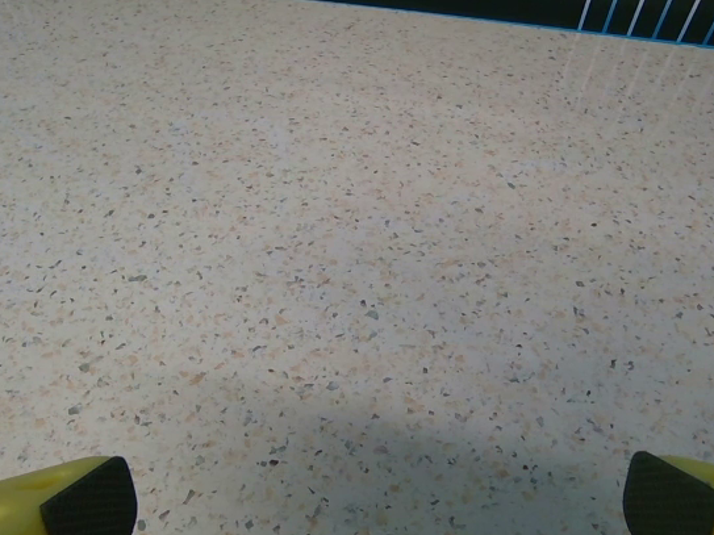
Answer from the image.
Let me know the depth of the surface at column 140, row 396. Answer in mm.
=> Around 185 mm.
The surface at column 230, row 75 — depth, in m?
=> Somewhere near 0.330 m.
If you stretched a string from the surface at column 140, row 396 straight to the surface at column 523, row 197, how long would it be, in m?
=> About 0.194 m.
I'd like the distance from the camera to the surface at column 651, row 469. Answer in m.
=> Looks like 0.082 m.
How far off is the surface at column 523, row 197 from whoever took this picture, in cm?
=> Its depth is about 25.5 cm.
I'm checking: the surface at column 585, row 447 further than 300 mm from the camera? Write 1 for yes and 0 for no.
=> 0
